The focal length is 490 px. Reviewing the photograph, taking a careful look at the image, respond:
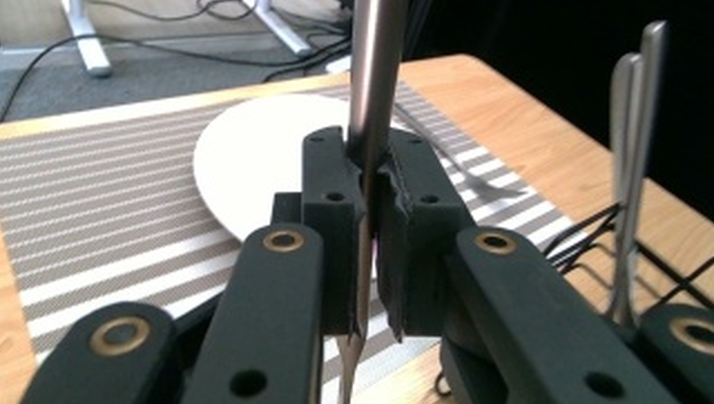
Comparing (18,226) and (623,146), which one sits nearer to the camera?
(623,146)

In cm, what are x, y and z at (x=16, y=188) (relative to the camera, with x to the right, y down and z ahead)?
(-24.4, -0.9, 33.2)

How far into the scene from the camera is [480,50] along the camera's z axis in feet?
5.092

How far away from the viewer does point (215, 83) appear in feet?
5.275

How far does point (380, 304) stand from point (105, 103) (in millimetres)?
1343

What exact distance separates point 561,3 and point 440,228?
1.390 meters

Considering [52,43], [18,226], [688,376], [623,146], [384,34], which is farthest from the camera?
[52,43]

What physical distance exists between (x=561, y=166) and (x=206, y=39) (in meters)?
1.605

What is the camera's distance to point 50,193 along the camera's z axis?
33.8 cm

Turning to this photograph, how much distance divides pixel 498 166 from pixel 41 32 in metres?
1.676

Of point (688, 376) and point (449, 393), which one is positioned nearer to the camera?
point (688, 376)

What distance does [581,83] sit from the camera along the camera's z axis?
1264 mm

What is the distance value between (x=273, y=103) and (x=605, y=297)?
331mm

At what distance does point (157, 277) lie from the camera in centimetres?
31.4

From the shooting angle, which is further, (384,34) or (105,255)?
(105,255)

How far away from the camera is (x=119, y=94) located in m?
1.433

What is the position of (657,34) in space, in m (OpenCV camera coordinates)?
(0.132, -0.074, 0.217)

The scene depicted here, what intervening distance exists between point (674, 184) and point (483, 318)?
114.8 cm

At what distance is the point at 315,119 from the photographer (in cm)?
44.3

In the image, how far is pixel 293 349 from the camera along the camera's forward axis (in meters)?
0.056

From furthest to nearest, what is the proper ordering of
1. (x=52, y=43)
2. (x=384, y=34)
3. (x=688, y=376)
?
(x=52, y=43), (x=384, y=34), (x=688, y=376)

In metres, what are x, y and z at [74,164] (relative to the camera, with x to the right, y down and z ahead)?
(-0.220, -0.029, 0.363)

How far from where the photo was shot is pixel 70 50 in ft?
4.996
